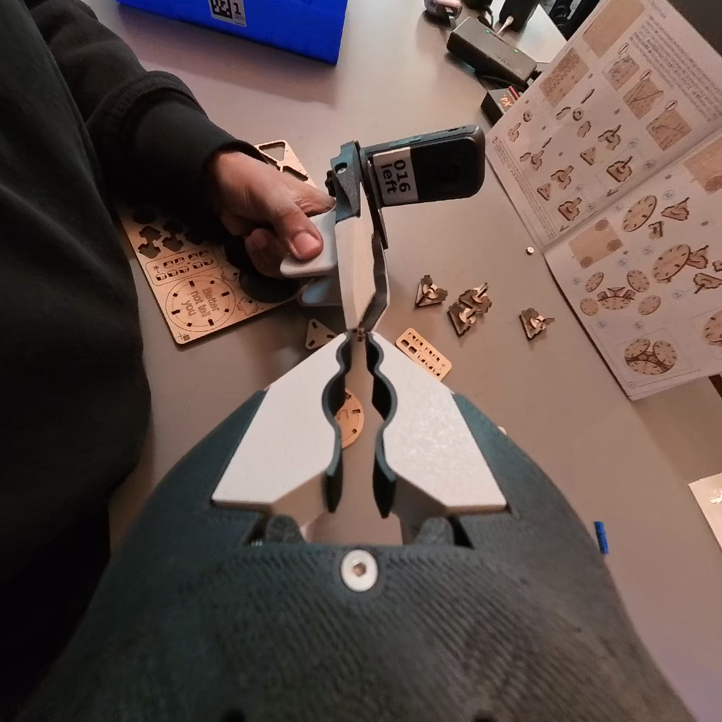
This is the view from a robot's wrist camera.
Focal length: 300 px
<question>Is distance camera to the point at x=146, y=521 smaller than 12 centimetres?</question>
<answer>yes</answer>
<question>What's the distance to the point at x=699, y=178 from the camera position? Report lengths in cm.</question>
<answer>The camera is 25.1 centimetres from the point at x=699, y=178.</answer>
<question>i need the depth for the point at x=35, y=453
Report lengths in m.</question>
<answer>0.135 metres, roughly.</answer>
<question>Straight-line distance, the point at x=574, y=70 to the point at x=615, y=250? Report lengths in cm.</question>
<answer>Roughly 19.4 centimetres in a straight line.</answer>
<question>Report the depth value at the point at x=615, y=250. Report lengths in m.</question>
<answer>Somewhere near 0.298 metres.</answer>
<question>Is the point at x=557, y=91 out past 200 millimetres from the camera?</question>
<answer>yes</answer>
